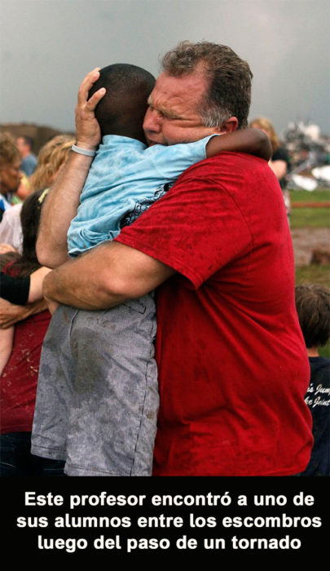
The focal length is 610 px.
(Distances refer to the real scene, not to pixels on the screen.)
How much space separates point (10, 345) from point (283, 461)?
6.19ft

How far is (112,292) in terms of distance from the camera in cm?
198

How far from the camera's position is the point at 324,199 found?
29.1 m

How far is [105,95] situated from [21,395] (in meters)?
1.84

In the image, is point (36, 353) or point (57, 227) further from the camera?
point (36, 353)

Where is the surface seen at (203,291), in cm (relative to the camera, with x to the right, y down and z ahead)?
(13, 2, 206)

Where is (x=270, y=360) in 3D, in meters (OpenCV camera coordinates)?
(0.36, 0.26, 2.10)

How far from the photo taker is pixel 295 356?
2154mm

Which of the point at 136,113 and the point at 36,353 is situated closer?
the point at 136,113

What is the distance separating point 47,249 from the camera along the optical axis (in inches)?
95.5

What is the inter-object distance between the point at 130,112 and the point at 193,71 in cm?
28

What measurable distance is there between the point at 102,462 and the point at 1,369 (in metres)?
1.61

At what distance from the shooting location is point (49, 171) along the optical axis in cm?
464

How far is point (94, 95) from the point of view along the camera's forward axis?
7.38ft

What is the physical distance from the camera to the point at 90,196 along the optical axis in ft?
7.20

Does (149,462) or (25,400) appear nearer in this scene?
(149,462)

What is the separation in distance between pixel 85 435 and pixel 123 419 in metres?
0.14

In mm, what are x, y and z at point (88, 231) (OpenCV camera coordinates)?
(-266, -188, 2127)

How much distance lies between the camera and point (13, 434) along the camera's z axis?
3.36m

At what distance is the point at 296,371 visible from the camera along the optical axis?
2.16 meters

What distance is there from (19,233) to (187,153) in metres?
2.83
